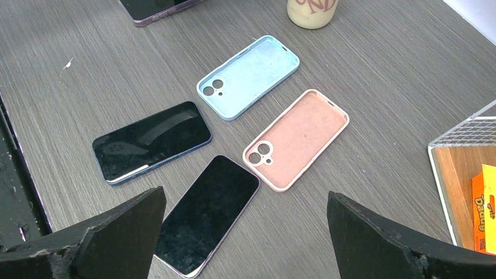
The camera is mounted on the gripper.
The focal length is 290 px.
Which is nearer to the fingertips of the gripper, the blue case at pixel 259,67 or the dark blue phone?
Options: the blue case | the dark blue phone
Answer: the dark blue phone
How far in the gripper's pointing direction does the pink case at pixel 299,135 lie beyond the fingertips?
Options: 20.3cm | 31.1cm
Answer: 20.3cm
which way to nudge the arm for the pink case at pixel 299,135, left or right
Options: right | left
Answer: right
